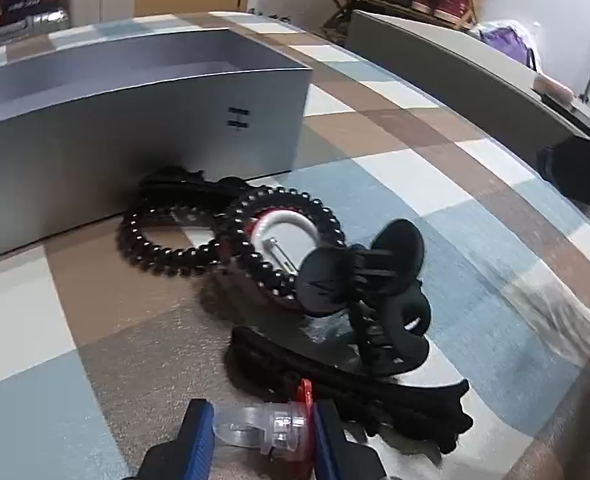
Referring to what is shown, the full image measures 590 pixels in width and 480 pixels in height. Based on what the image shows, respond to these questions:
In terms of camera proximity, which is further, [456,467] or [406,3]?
[406,3]

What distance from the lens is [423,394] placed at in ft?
0.428

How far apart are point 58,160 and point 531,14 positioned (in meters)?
1.681

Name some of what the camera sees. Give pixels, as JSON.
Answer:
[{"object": "clear clip", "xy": [264, 430]}]

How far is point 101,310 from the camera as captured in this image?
0.468 feet

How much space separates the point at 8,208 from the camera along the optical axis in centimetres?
14.3

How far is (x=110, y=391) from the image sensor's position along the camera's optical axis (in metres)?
0.119

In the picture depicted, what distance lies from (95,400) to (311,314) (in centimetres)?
7.9

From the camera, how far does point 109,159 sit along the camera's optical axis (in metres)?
0.163

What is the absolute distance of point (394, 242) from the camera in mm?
132

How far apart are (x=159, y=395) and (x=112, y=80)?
0.655ft

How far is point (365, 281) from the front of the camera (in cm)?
12.6

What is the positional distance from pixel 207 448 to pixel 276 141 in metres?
0.163

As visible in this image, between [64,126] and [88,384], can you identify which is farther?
[64,126]

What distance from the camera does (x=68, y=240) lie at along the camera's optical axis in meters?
0.166

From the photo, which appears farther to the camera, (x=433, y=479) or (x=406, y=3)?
(x=406, y=3)

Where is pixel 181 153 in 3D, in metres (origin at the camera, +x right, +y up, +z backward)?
(-0.053, 0.042, -0.186)

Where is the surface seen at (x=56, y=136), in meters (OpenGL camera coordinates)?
(-0.094, 0.046, -0.141)
